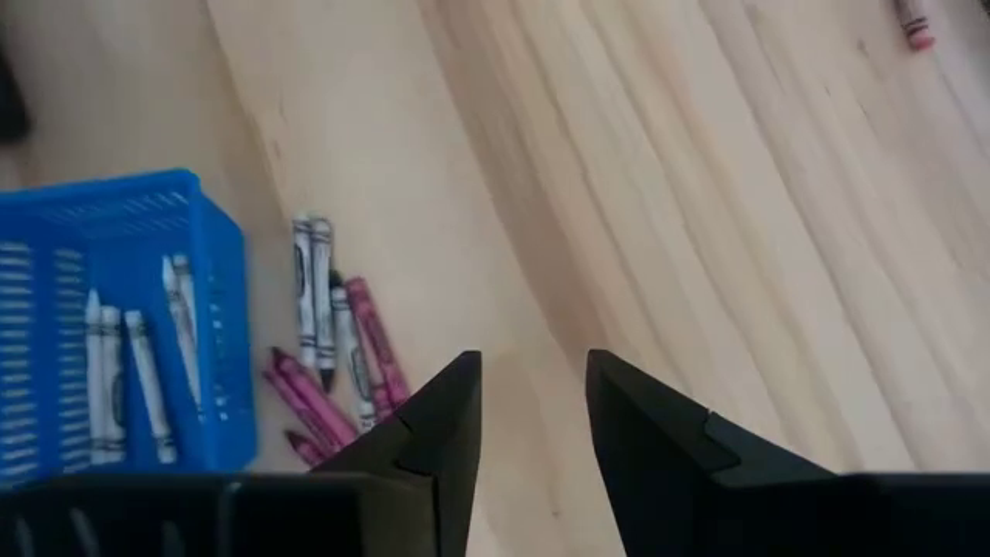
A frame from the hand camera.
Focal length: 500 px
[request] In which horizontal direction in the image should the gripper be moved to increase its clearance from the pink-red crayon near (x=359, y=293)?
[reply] Right.
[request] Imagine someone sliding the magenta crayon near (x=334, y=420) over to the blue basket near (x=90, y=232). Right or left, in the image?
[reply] Left.
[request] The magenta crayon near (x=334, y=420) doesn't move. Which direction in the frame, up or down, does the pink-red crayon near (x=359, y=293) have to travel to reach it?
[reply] Down.
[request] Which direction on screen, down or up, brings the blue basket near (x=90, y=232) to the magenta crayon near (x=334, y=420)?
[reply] Down.
